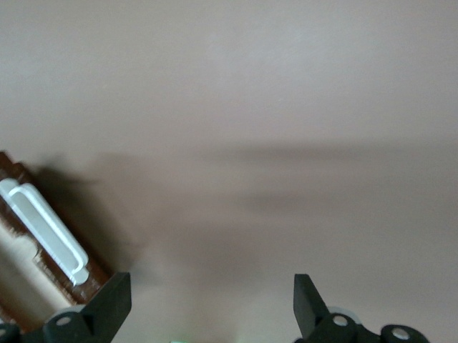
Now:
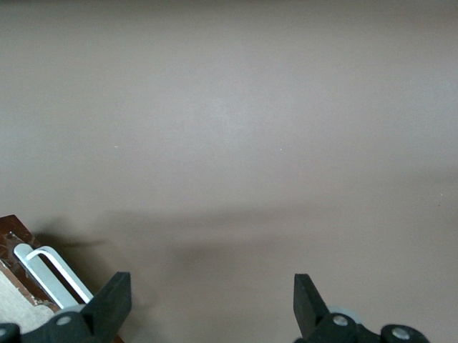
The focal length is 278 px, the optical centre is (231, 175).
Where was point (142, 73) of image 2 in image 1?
[127, 0]
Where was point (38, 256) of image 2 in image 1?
[19, 193]
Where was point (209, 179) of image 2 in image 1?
[198, 128]
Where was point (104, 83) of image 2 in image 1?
[87, 12]
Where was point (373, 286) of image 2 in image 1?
[371, 264]
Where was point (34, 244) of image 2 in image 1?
[23, 180]
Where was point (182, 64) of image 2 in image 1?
out of view
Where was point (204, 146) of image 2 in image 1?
[194, 91]
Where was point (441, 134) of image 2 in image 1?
out of view
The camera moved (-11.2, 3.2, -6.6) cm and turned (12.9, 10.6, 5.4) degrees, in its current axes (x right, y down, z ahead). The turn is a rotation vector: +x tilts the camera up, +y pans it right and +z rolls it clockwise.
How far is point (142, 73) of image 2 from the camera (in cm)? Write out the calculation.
In image 1: (127, 0)
Lens distortion: small
Without the rotation = (127, 0) rotated by (-12.9, -10.6, -5.4) degrees = (65, 79)
Disparity in x = 65 - 142 = -77 px
Pixels from centre = 65 - 231 = -166 px
Depth = (focal length * move right - pixels from centre * move ahead) / disparity = (278 * (-11.2) - (-166) * (-6.6)) / (-77) = (-3113.6 - 1095.6) / (-77) = -4209.2 / (-77) = 54.7 cm
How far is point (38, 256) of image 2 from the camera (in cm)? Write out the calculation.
In image 1: (19, 193)
Lens distortion: small
Without the rotation = (19, 193) rotated by (-12.9, -10.6, -5.4) degrees = (-87, 296)
Disparity in x = -87 - 38 = -125 px
Pixels from centre = -87 - 231 = -318 px
Depth = (focal length * move right - pixels from centre * move ahead) / disparity = (278 * (-11.2) - (-318) * (-6.6)) / (-125) = (-3113.6 - 2098.8) / (-125) = -5212.4 / (-125) = 41.7 cm
